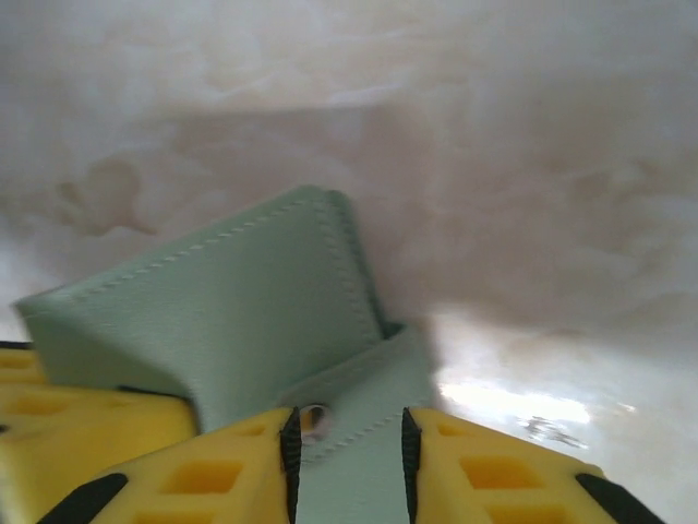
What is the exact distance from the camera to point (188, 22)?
125mm

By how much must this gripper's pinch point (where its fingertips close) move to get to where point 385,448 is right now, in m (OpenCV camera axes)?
(0.008, 0.009, 0.011)

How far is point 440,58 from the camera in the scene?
0.347ft

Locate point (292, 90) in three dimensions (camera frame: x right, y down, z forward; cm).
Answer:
(-1.6, -4.9, 12.0)

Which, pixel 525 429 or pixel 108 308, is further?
pixel 525 429

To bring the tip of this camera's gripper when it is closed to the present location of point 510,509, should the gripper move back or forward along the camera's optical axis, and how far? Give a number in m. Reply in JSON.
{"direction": "back", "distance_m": 0.036}

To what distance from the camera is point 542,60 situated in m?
0.099

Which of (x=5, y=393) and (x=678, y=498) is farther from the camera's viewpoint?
(x=678, y=498)

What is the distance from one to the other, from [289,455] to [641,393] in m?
0.090

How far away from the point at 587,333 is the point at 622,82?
0.198 ft

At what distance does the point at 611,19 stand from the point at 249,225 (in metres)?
0.091

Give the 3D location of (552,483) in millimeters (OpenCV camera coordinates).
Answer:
(29, 31, 61)

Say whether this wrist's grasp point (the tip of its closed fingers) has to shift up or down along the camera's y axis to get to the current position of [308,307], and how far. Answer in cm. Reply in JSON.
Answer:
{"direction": "up", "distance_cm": 2.6}

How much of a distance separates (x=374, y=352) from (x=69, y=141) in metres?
0.132

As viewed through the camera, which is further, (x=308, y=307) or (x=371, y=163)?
(x=371, y=163)

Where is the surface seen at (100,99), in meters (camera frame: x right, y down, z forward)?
(-0.083, -0.056, 0.141)

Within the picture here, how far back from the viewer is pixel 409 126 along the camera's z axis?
11.2 cm

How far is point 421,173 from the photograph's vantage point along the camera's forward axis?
0.373ft

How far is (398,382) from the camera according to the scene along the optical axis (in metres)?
0.103

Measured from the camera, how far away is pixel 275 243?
9.3cm

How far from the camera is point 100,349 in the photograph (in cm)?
9.1

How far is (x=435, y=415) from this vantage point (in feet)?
0.275

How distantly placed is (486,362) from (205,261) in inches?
3.16

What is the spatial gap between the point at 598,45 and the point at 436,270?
2.52 inches

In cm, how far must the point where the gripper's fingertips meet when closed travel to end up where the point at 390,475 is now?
2.3
